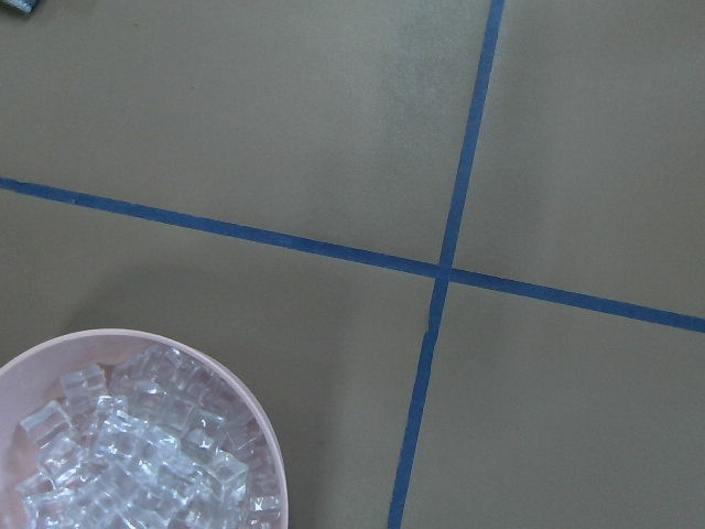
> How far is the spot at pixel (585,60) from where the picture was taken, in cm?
In this image, the depth of the spot at pixel (585,60) is roughly 38.8 cm.
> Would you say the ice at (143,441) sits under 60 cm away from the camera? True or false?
true
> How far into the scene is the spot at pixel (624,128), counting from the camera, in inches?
From the viewpoint of this photo, the spot at pixel (624,128) is 15.0 in away.
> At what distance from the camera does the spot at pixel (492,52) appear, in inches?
The depth of the spot at pixel (492,52) is 15.4 in.
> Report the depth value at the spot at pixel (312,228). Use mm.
In camera coordinates, the spot at pixel (312,228) has a depth of 386 mm.
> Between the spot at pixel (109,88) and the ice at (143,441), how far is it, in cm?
The segment joining the ice at (143,441) and the spot at pixel (109,88) has a length of 27.0 cm.
